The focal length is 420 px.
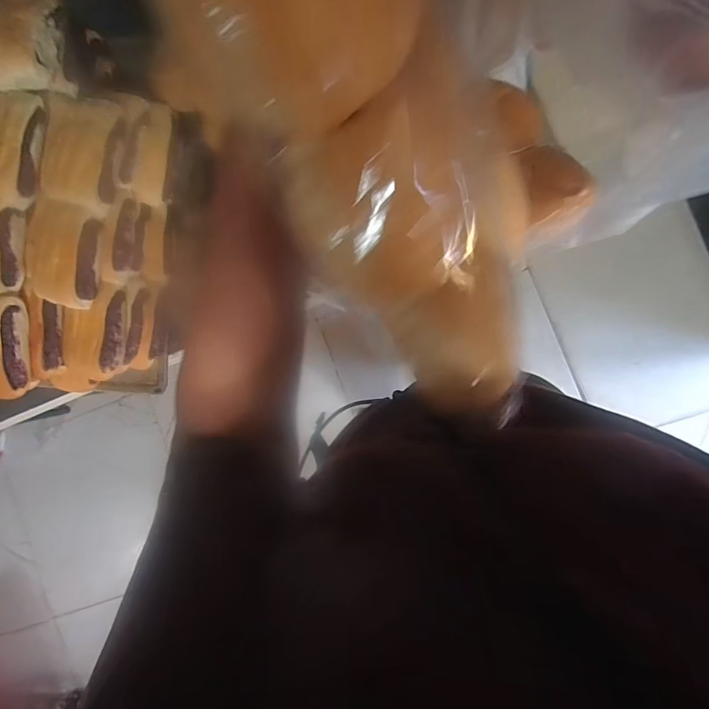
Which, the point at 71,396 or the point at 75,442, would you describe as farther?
the point at 75,442

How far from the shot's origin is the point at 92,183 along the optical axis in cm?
37.5

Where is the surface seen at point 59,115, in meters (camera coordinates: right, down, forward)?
(-0.305, -0.245, 0.382)

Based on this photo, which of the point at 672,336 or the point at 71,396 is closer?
the point at 71,396

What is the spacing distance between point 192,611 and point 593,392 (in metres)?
1.172

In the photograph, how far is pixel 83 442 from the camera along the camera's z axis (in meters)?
1.271

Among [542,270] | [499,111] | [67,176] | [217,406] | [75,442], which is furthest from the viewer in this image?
[75,442]

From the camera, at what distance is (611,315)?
1.151 meters

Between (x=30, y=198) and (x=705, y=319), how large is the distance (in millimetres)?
1400

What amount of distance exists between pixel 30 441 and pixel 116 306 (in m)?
1.060

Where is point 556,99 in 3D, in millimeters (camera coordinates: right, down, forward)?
(71, -93, 154)

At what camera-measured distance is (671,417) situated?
1145 mm

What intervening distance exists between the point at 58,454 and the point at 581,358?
1.545 meters

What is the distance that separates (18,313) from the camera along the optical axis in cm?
38.8

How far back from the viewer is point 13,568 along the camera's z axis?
115.8 cm

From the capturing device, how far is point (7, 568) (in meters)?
1.151

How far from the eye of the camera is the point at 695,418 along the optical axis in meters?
1.139

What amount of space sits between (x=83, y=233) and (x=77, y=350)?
0.399 feet

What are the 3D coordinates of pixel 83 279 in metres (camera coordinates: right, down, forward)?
(-0.274, -0.075, 0.384)

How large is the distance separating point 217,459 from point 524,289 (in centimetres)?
107.1

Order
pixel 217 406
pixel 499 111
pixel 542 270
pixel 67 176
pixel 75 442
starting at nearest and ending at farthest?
pixel 499 111
pixel 217 406
pixel 67 176
pixel 542 270
pixel 75 442

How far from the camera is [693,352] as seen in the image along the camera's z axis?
44.74 inches
